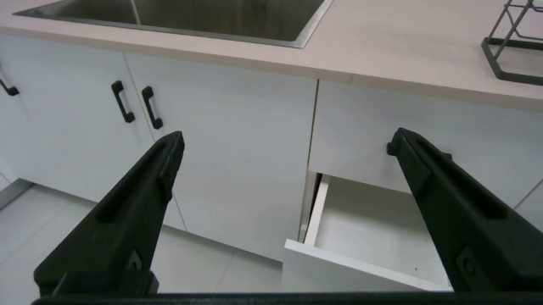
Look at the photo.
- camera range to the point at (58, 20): 59.6 cm
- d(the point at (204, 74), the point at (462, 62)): 43.1 cm
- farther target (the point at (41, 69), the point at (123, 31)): The point at (41, 69)
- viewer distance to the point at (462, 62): 44.1 cm
